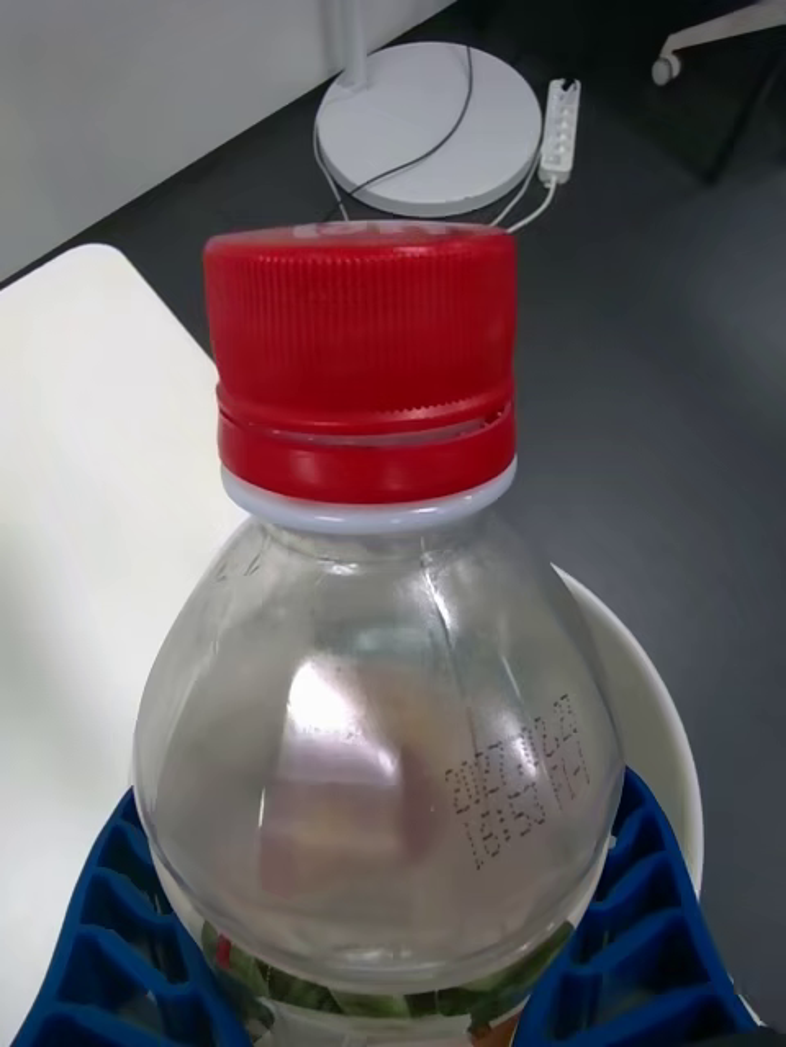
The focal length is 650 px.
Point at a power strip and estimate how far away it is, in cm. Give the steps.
Location: (560, 125)
Endpoints: (545, 130), (576, 134)
Size in the image = sqrt((576 - 545)^2 + (134 - 130)^2) = 31 px
Actual size: about 7.8 cm
Depth = focal length * actual size / size in the image = 650 * 7.8 / 31 = 163.5 cm
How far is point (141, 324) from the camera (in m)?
0.592
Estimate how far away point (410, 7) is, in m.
1.785
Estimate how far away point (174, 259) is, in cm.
156.7
